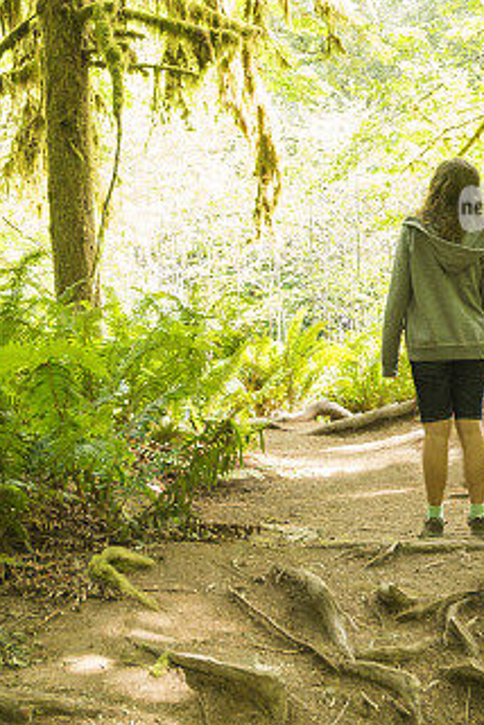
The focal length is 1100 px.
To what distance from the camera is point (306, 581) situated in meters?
5.15

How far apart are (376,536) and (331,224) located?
91.2ft

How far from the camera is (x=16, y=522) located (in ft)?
16.6

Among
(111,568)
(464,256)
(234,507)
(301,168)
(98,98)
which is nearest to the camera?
(111,568)

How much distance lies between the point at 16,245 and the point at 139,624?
40.4ft

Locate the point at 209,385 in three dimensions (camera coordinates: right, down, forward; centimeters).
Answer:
(-20, 12, 677)

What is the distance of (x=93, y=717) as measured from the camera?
151 inches

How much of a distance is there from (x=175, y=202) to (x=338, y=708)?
2484 centimetres

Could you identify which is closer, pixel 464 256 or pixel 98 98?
pixel 464 256

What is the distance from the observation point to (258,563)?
18.4 ft

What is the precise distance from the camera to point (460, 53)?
2830 centimetres

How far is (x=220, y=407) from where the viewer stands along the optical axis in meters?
9.27

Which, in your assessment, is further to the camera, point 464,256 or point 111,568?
point 464,256

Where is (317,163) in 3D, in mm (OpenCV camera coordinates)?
(2159, -5691, 31017)

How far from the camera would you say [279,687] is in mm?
4125

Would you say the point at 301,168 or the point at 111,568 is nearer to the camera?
the point at 111,568

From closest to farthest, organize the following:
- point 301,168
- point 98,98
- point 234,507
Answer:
point 234,507 → point 98,98 → point 301,168

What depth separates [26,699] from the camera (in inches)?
151

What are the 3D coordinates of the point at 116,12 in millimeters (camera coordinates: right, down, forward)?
(-900, -2509, 7618)

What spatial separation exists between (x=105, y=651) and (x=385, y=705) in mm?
1060

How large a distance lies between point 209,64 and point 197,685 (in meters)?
6.12

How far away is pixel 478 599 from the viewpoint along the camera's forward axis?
16.5ft

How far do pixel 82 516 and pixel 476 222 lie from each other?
2.59m
